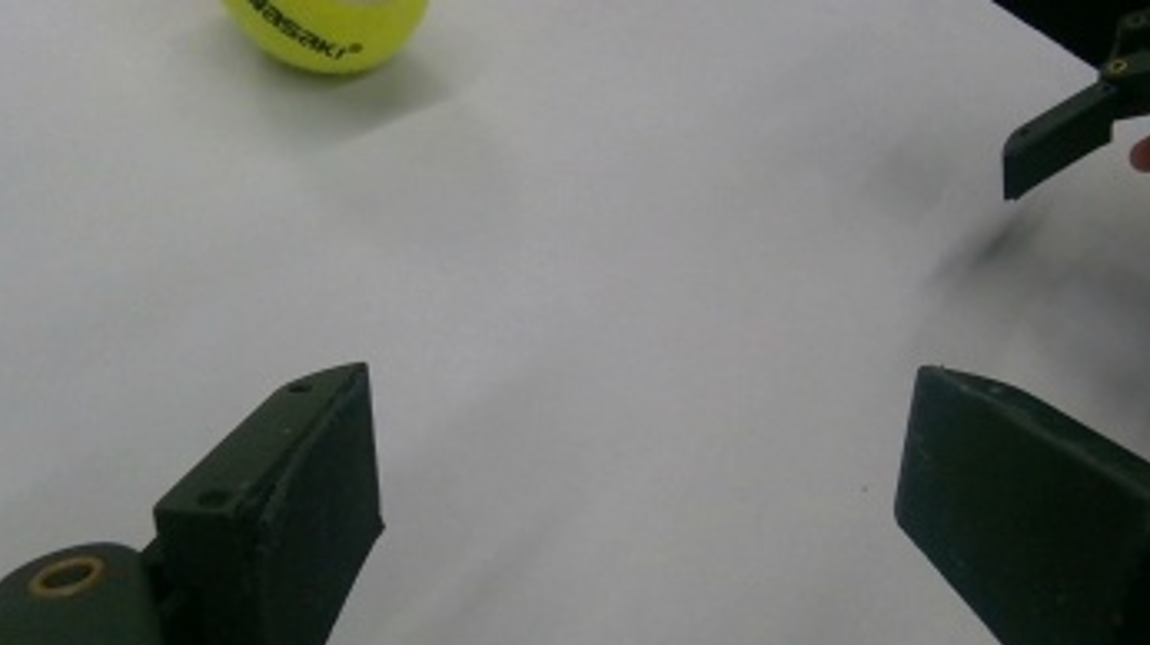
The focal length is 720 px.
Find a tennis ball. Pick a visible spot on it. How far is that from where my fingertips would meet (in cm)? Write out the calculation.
Where the fingertips would meet: pixel (629, 412), depth: about 11.2 cm
Tennis ball: pixel (337, 38), depth: about 21.1 cm
Ahead = object depth - fingertip depth = 21.1 - 11.2 = 9.9 cm
Right of the fingertips: about -7.7 cm
Down from the fingertips: about -10.8 cm
Straight-line distance = sqrt(ahead^2 + right^2 + down^2) = sqrt(9.9^2 + (-7.7)^2 + (-10.8)^2) = 16.6 cm
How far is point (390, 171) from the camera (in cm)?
22.7
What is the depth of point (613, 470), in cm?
19.4
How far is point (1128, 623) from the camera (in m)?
0.07
